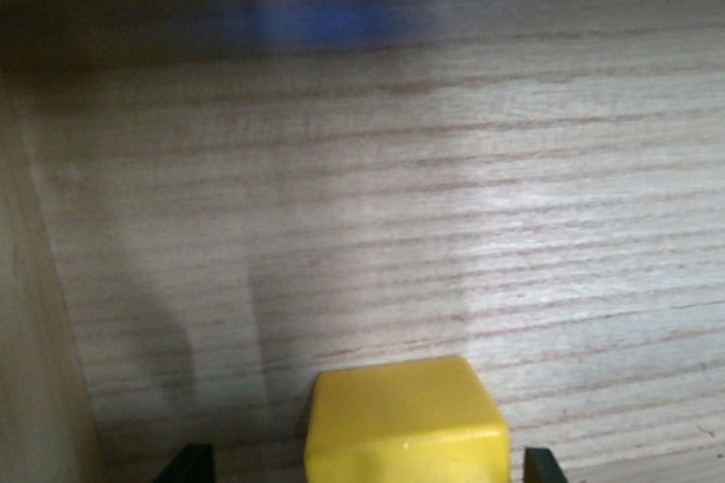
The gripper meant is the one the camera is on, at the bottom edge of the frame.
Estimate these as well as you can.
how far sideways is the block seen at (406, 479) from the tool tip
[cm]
Should be 1.0 centimeters right.

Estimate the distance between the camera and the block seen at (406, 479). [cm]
That's 13.0 centimeters.

